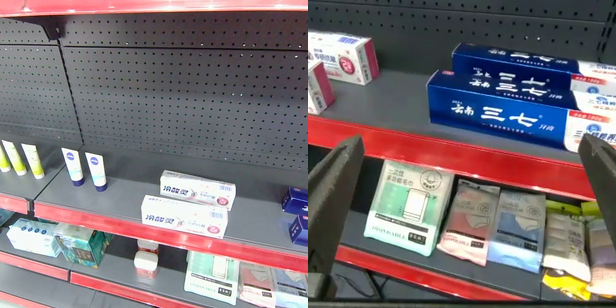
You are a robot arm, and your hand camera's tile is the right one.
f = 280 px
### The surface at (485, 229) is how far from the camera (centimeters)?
about 69.3 centimeters

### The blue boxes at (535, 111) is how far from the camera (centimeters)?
about 30.6 centimeters

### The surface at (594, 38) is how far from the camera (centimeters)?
about 51.1 centimeters

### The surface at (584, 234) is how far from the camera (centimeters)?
about 72.7 centimeters

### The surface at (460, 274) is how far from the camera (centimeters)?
about 64.7 centimeters

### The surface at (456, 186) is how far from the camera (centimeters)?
about 83.1 centimeters

